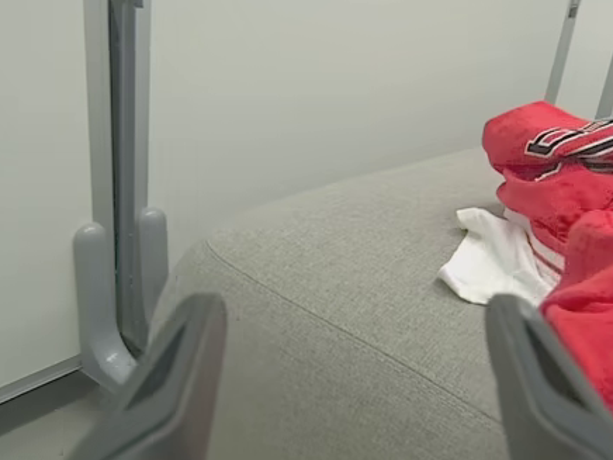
Looking at this photo, what's the depth of pixel 62,312? Reply in plain English.
Roughly 78.8 cm from the viewpoint.
Looking at this photo, what's the depth of pixel 253,277? Reply in plain English.
Roughly 50.3 cm from the viewpoint.
Looking at this photo, what's the depth of pixel 335,156? Reply in plain English.
Roughly 104.1 cm from the viewpoint.
